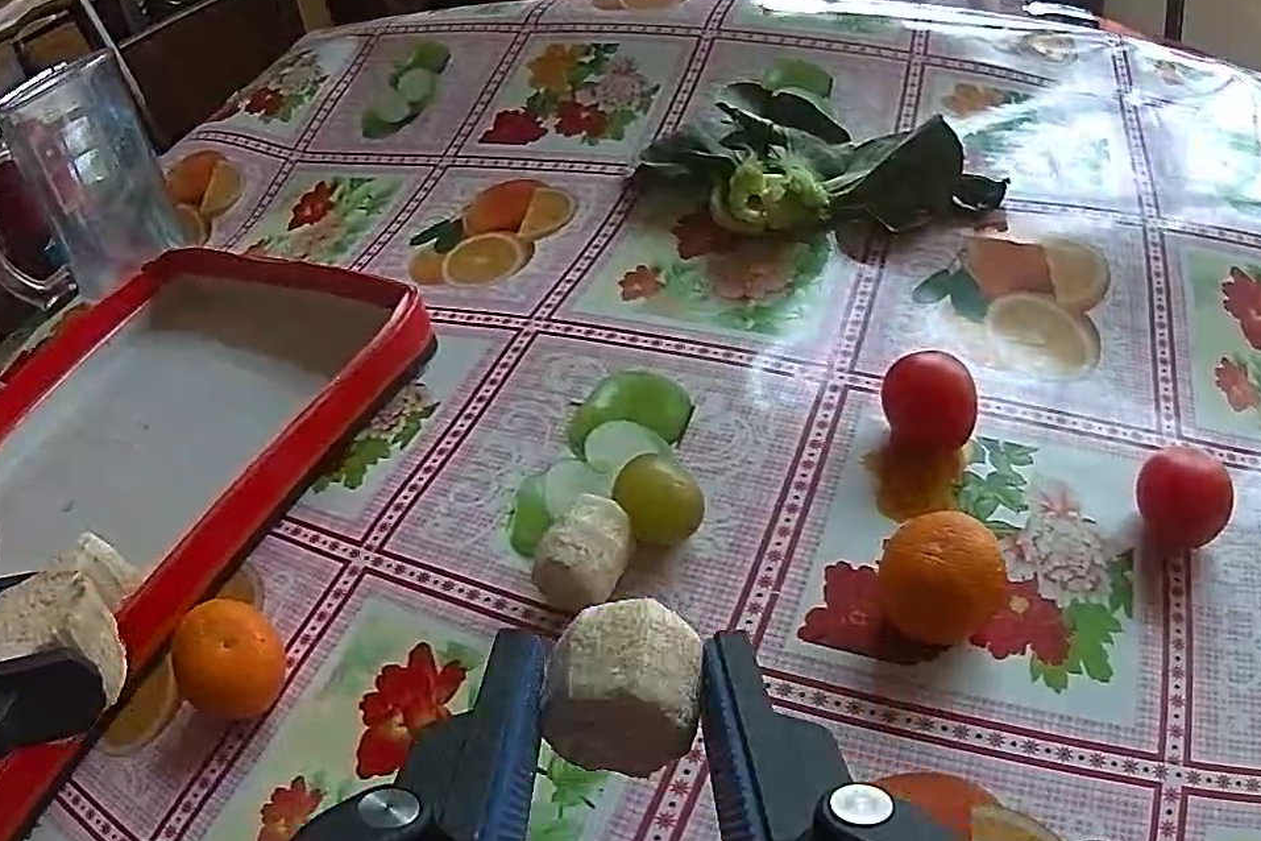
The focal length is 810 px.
How wide do my fingers need to spread to hold the pale chunk?
a. 5.0 cm
b. 1.2 cm
c. 2.4 cm
c.
How far is the green fruit from where the picture was taken?
a. 22.8 cm
b. 11.4 cm
a.
In terms of distance to the camera, which is greater: the tray or the pale chunk?
a. the tray
b. the pale chunk
a.
Please estimate how far the pale chunk @ (584, 550) lies from the tray @ (178, 384).
a. 35.1 cm
b. 24.3 cm
b.
